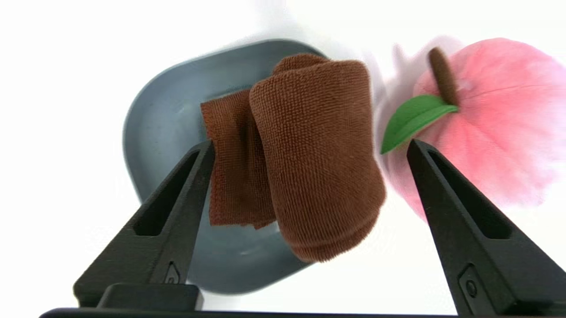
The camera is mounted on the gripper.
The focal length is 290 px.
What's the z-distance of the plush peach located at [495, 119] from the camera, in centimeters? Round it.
15 centimeters
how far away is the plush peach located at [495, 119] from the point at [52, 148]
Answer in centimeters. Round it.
24 centimeters
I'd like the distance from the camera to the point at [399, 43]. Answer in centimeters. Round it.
22 centimeters
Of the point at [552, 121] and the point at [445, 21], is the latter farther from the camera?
yes
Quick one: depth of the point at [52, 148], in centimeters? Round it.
15 centimeters
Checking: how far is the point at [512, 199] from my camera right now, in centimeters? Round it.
15 centimeters
